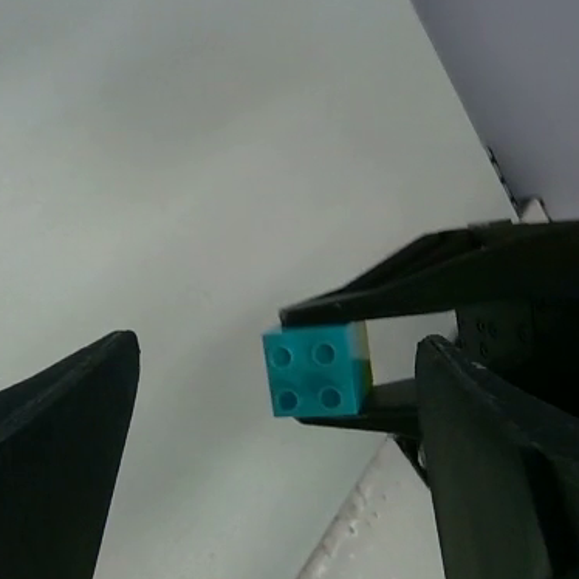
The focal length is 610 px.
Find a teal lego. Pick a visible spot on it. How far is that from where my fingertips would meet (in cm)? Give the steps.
Where the fingertips would meet: pixel (271, 346), depth ≈ 14.9 cm
Teal lego: pixel (319, 372), depth ≈ 21.1 cm
Ahead = object depth - fingertip depth = 21.1 - 14.9 = 6.2 cm
Right of the fingertips ≈ 1.4 cm
Down from the fingertips ≈ 1.6 cm
Total distance = √(ahead² + right² + down²) = √(6.2² + 1.4² + 1.6²) = 6.6 cm
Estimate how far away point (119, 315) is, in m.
0.40
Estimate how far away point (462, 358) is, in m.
0.12
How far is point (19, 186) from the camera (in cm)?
36.5
